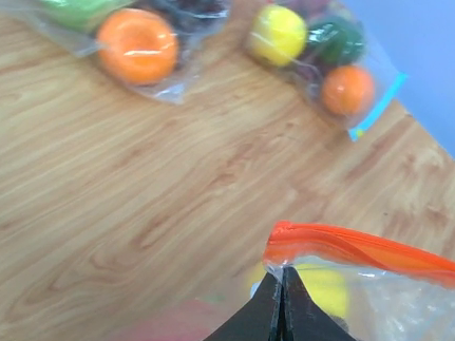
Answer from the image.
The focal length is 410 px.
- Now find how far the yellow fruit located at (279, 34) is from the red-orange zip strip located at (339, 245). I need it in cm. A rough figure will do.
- 47 centimeters or so.
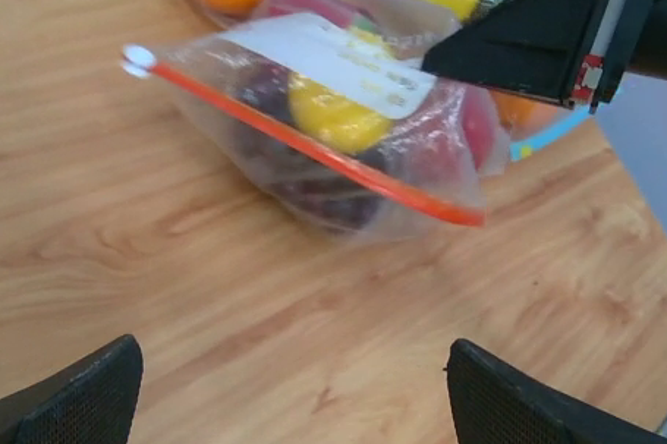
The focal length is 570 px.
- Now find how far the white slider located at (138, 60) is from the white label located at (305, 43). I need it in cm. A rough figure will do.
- 9 centimeters or so.
